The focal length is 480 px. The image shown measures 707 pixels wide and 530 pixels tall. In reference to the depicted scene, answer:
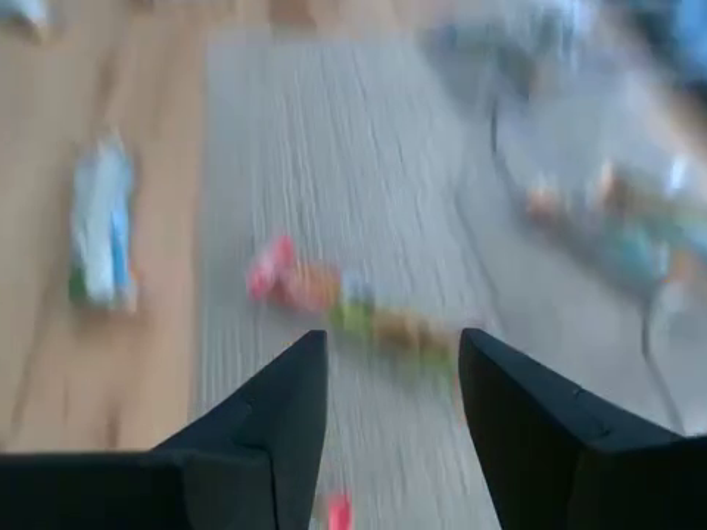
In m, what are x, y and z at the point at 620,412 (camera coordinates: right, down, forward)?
(0.037, 0.021, 0.066)

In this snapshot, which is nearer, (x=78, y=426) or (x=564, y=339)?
(x=78, y=426)

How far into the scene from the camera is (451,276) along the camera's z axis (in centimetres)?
28.8

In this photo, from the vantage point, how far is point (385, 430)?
0.760 ft

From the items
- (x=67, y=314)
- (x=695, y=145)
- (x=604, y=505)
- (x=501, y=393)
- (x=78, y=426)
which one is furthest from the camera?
(x=695, y=145)

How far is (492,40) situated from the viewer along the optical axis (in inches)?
17.53

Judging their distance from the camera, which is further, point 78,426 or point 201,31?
point 201,31

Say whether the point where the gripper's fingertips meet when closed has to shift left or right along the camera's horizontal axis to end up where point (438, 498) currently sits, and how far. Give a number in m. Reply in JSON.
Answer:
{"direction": "right", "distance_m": 0.029}

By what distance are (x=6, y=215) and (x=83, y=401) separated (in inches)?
5.39

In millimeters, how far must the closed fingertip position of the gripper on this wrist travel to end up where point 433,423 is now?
143

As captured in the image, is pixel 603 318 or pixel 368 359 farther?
pixel 603 318

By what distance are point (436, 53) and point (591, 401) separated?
41.6cm

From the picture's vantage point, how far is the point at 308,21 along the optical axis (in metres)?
0.440

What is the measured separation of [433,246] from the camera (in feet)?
0.984

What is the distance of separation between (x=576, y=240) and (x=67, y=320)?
12.07 inches

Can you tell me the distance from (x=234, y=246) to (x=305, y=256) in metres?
0.043

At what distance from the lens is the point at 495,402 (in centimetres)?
8.2

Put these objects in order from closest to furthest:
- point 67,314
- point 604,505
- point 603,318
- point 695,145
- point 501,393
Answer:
point 604,505, point 501,393, point 67,314, point 603,318, point 695,145

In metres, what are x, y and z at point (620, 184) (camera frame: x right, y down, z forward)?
(0.194, -0.058, 0.348)

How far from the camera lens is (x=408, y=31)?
445 mm

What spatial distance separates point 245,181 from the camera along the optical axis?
317 mm

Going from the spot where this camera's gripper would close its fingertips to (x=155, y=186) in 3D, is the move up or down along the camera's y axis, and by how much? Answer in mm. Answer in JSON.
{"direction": "up", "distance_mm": 70}

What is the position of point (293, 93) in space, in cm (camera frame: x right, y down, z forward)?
(-4.7, -13.5, 37.6)

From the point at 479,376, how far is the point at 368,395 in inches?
6.28

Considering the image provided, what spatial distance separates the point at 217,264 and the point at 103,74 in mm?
209

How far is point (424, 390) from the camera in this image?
0.245m

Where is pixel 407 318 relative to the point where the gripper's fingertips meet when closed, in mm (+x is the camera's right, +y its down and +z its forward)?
(20, 11, 157)
